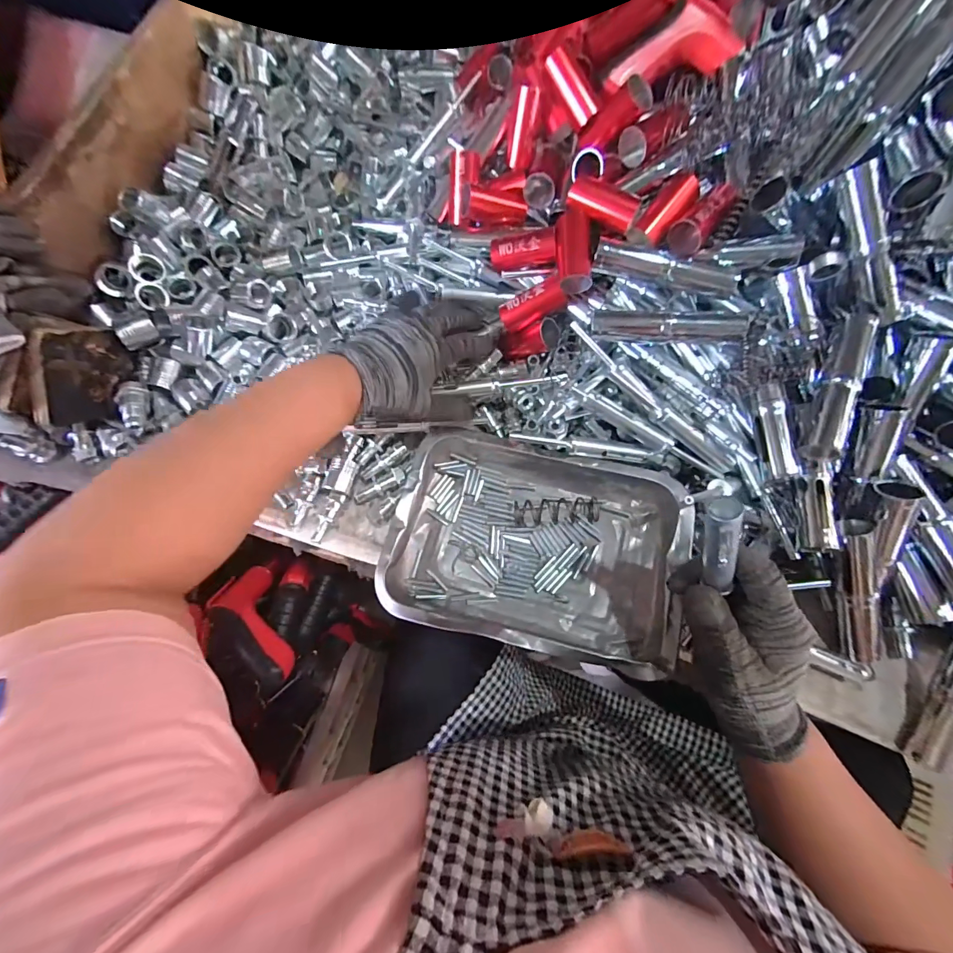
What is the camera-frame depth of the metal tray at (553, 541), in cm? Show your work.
Edge pixels: (379, 555), (681, 630)
Real size across the view ≈ 28.4 cm
Size in pixels = √((681 − 379)² + (630 − 555)²) = 311 px
Focal length ≈ 410 px
Depth = focal length × real size ÷ size in pixels = 410 × 28.4 ÷ 311 = 37.4 cm
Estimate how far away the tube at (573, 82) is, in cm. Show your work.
Edge pixels: (552, 51), (590, 118)
Real size across the view ≈ 7.0 cm
Size in pixels = √((590 − 552)² + (118 − 51)²) = 77 px
Depth = focal length × real size ÷ size in pixels = 410 × 7.0 ÷ 77 = 37.3 cm
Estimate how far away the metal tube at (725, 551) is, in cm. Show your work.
Edge pixels: (725, 496), (719, 593)
Real size across the view ≈ 5.8 cm
Size in pixels = √((725 − 719)² + (593 − 496)²) = 97 px
Depth = focal length × real size ÷ size in pixels = 410 × 5.8 ÷ 97 = 24.5 cm
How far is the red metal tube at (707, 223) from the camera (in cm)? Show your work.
Edge pixels: (670, 253), (737, 190)
Real size across the view ≈ 8.3 cm
Size in pixels = √((737 − 670)² + (253 − 190)²) = 92 px
Depth = focal length × real size ÷ size in pixels = 410 × 8.3 ÷ 92 = 37.0 cm
